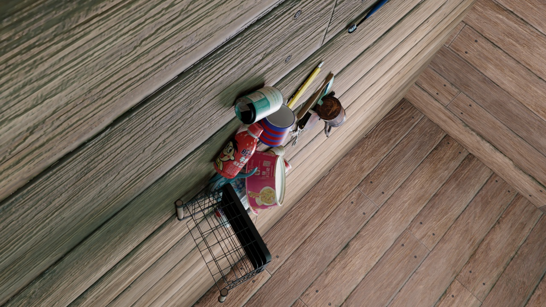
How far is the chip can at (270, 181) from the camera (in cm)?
140.4
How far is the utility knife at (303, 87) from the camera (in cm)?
99.3
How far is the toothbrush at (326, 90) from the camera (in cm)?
118.7
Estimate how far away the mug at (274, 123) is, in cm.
93.5
